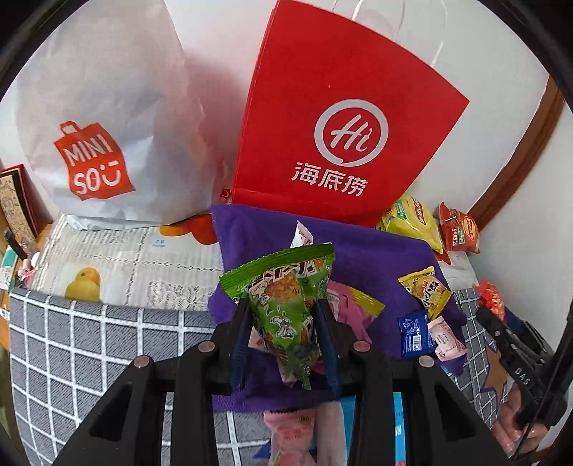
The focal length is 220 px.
I need to know: is the surface at (162, 131) over 3 inches from the camera?
yes

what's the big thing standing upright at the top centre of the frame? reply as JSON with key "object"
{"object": "red box with a white circular logo"}

From the surface at (162, 131), how far is the purple cloth at (376, 257), in inches?
12.6

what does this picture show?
A wrist-camera view of black gripper fingers at a green packet above a purple cloth scattered with small packets, with a red box and a white plastic bag behind.

Depth of the surface at (436, 131) from the viewer, in inches?
7.2

Does the green snack packet at (287, 298) appear deeper in the image than the purple cloth at (376, 257)?
no

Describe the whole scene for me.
A gripper with black fingers is over a table, with a shiny green packet at its fingertips. Below it is a purple cloth with several small colourful packets on and around it, and a large red box stands behind. A white plastic bag with an orange print is at the upper left, and the table covering has fruit pictures and dark striped patterns.

